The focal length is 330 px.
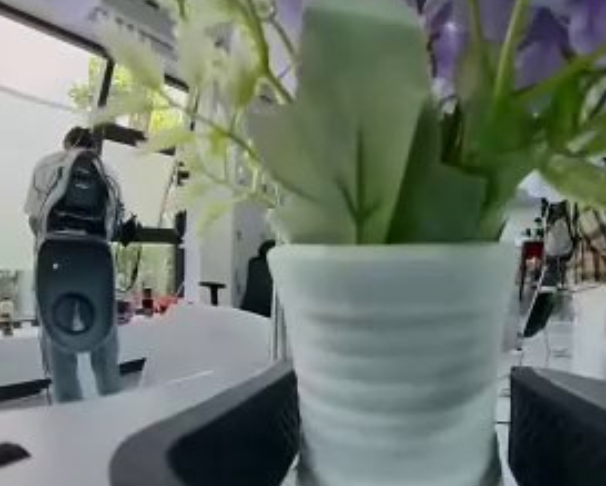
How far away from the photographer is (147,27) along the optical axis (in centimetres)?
241.6

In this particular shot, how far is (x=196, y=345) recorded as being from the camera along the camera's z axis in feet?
2.475

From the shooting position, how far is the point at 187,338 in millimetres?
774

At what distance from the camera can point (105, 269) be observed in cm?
135.8

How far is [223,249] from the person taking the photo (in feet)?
9.306

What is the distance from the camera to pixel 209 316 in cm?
75.7
